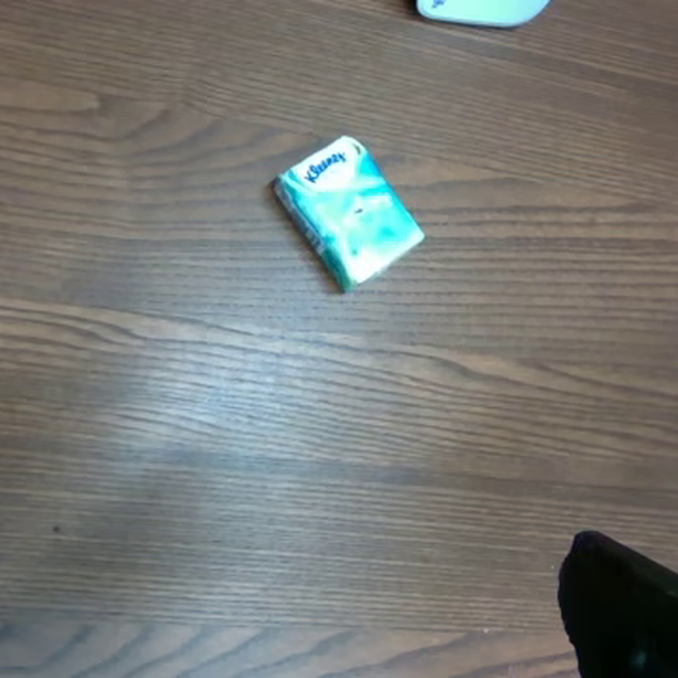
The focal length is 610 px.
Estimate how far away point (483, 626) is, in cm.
35.5
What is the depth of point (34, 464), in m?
0.312
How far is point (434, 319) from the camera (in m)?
0.371
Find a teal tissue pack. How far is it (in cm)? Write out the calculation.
Pixel: (356, 225)
Endpoints: (310, 157), (386, 267)
Size in pixels = sqrt((386 - 310)^2 + (267 - 157)^2) = 134 px
True size ≈ 7.4 cm
Depth = focal length * true size / size in pixels = 610 * 7.4 / 134 = 33.7 cm
